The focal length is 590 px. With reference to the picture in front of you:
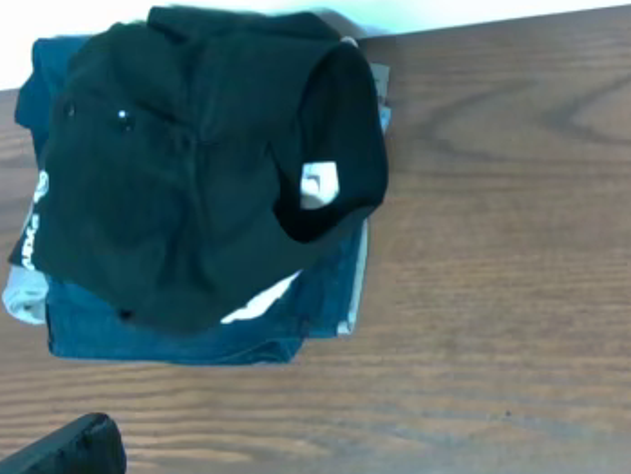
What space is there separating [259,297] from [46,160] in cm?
16.9

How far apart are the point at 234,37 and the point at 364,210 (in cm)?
15.4

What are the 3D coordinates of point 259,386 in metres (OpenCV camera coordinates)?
(-0.043, 0.117, 0.475)

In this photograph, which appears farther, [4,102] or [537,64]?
[4,102]

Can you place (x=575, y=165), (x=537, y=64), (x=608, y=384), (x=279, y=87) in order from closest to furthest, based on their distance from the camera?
(x=279, y=87) → (x=608, y=384) → (x=575, y=165) → (x=537, y=64)

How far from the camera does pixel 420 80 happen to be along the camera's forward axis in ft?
1.692

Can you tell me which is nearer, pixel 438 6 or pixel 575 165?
pixel 575 165

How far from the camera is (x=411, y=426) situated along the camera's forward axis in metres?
0.436

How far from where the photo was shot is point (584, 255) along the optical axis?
43.7cm

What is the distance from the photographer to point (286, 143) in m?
0.385

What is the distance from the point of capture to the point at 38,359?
0.530 meters

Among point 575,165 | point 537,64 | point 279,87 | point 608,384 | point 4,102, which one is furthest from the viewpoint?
point 4,102

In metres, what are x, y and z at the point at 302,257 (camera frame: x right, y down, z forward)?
(-0.007, 0.013, 0.372)

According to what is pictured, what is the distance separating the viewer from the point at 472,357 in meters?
0.439

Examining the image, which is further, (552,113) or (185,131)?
(552,113)

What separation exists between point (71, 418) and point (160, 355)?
128 millimetres

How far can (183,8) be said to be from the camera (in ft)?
1.553

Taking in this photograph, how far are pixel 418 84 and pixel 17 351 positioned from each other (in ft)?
1.362

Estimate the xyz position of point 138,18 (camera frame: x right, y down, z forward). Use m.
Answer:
(-0.146, -0.183, 0.514)

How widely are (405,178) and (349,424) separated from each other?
20.4 centimetres

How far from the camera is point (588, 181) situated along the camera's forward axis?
0.453 meters

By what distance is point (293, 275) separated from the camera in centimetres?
42.1

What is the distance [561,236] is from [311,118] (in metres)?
0.219
